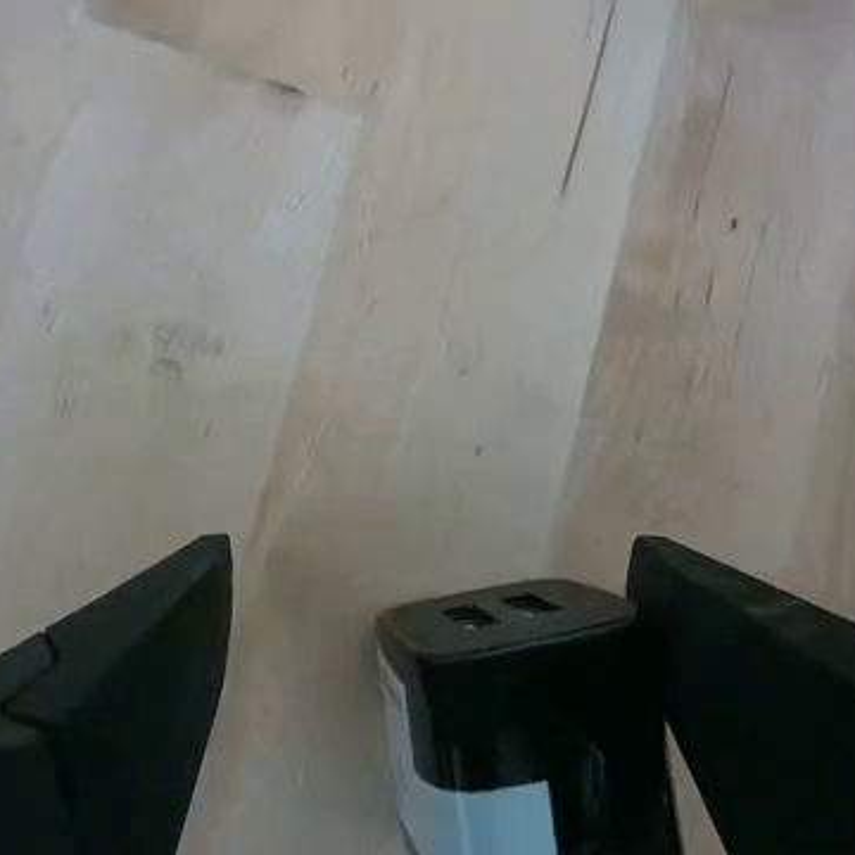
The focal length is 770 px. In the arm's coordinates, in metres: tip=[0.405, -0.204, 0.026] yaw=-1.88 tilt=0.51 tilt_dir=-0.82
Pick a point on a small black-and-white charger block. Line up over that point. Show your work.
Small black-and-white charger block: at (504, 697)
Spot straight below the gripper: (434, 569)
Offset right in the picture ≈ 0.000 m
Offset up in the picture ≈ -0.013 m
Picture right, in the arm's axes = (cos(yaw), sin(yaw)) = (cos(-1.88), sin(-1.88)) = (-0.304, -0.953)
Picture up, in the arm's axes = (-sin(yaw), cos(yaw)) = (0.953, -0.304)
Move = offset right * picture right + offset up * picture up = 0.000 * (-0.304, -0.953) + (-0.013) * (0.953, -0.304) = (-0.012, 0.004) m
New position = tip + move = (0.405, -0.204) + (-0.012, 0.004) = (0.393, -0.200) m
Distance to move = sqrt((-0.012)^2 + 0.004^2) = 0.013 m
Already lined up (within 0.02 m)? 0.013 < 0.02, so yes
